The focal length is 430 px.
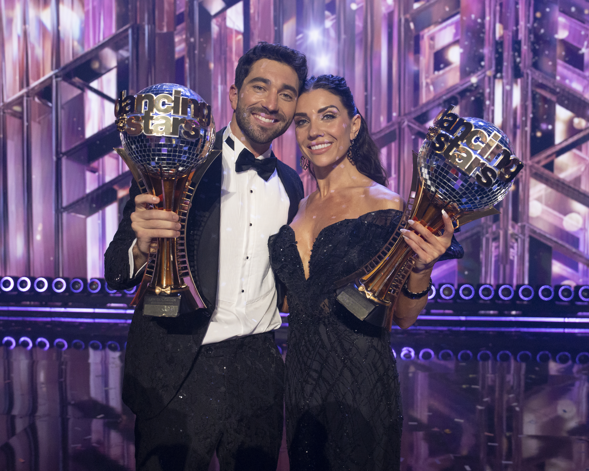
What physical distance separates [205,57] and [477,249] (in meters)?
5.04

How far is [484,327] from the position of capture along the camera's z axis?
19.2ft

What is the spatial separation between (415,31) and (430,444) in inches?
227

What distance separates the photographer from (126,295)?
20.3ft

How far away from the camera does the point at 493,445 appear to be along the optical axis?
9.71ft

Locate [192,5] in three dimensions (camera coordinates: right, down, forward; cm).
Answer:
(-154, -350, 653)

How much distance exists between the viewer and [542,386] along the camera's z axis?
401 centimetres

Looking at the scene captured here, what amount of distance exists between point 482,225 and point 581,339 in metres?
1.94

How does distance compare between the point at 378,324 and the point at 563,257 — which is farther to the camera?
the point at 563,257

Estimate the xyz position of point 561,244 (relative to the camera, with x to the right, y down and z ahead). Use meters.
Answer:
(3.91, 0.14, 6.30)

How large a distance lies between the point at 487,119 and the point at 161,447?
20.3ft

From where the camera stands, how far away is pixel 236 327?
5.49 feet

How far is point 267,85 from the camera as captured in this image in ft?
5.78

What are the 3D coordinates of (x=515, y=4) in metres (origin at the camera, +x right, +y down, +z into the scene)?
(3.20, -3.35, 6.23)

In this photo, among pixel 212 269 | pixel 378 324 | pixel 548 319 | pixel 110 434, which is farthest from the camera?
pixel 548 319

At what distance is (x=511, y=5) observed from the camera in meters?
6.22

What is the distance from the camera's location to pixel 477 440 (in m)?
3.03

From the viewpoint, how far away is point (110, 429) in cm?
313

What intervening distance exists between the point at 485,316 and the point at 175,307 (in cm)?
558

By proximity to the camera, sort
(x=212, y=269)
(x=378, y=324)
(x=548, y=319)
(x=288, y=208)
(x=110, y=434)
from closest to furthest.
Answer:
(x=378, y=324) → (x=212, y=269) → (x=288, y=208) → (x=110, y=434) → (x=548, y=319)

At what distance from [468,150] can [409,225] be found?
0.87 feet

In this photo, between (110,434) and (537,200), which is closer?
(110,434)

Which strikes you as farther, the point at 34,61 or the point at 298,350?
the point at 34,61
